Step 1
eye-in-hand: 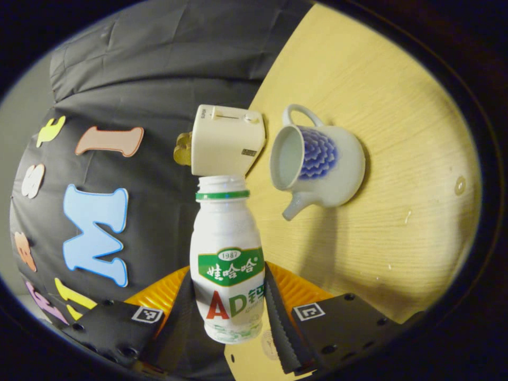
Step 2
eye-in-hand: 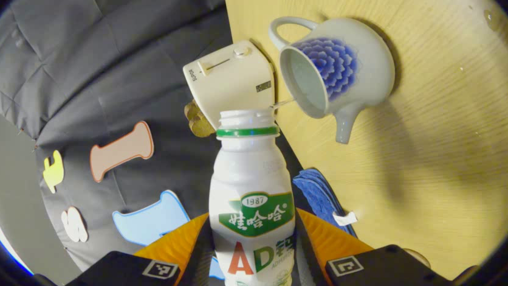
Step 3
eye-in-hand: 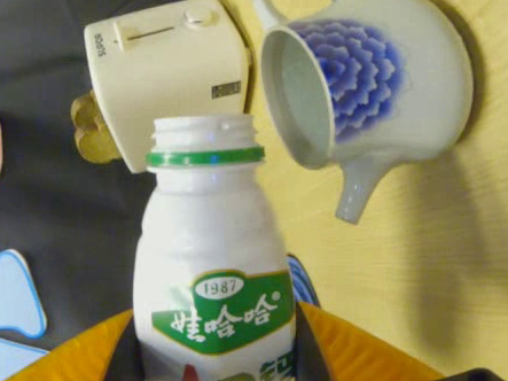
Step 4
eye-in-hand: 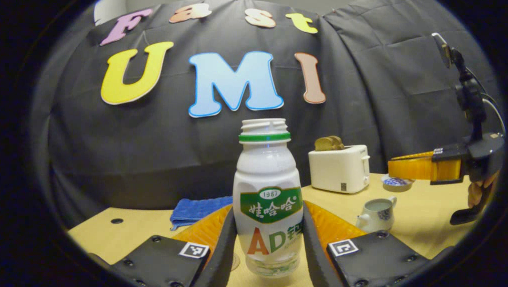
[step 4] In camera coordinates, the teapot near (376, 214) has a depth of 195 mm.
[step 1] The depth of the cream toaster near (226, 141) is 347 mm.
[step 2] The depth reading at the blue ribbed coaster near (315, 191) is 424 mm.
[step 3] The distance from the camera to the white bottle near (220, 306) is 109 mm.
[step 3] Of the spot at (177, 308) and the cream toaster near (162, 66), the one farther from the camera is the cream toaster near (162, 66).
